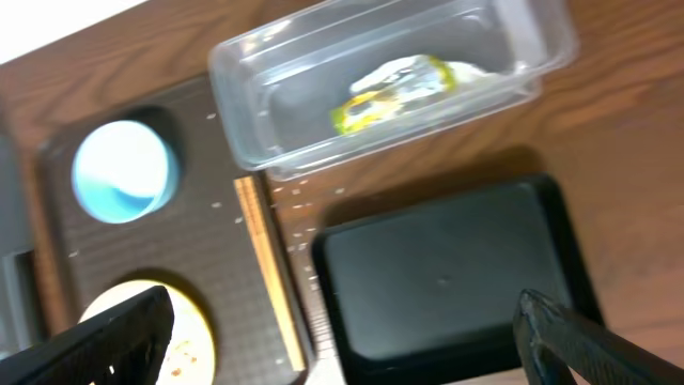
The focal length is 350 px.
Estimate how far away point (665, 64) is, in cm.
37.5
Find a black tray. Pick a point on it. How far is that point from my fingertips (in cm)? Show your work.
Where the fingertips would meet: pixel (338, 318), depth ≈ 9.5 cm
Black tray: pixel (425, 267), depth ≈ 39.5 cm
Forward = object depth - fingertip depth = 39.5 - 9.5 = 30.0 cm
Right of the fingertips ≈ 9.9 cm
Down from the fingertips ≈ 5.3 cm
Distance = √(forward² + right² + down²) = √(30.0² + 9.9² + 5.3²) = 32.0 cm
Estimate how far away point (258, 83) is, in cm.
41.7
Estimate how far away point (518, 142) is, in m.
0.391
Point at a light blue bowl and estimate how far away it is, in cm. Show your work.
Location: (124, 169)
Edge pixels: (75, 195), (169, 147)
Span in pixels = √((169 - 75)² + (195 - 147)²) = 106 px
Real span ≈ 12.5 cm
Distance from the camera = focal length · real span / span in pixels = 350 · 12.5 / 106 = 41.3 cm
